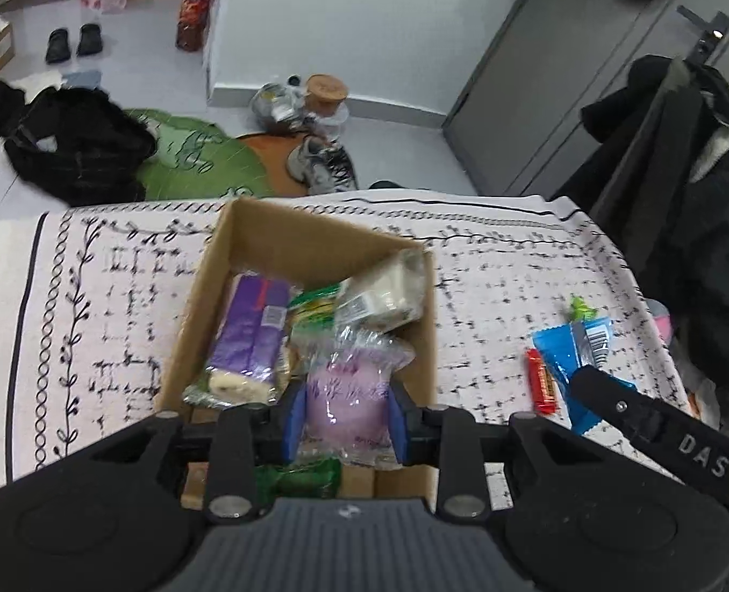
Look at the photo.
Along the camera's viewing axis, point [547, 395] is 35.9 cm out.
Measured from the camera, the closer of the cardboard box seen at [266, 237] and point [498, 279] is the cardboard box seen at [266, 237].
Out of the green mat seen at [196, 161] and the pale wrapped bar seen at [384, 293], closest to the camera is the pale wrapped bar.
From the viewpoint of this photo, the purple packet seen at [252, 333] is 26.0 cm away.
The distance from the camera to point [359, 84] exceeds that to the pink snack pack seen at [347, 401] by 113.3 cm.
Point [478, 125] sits 134.2 cm from the camera.
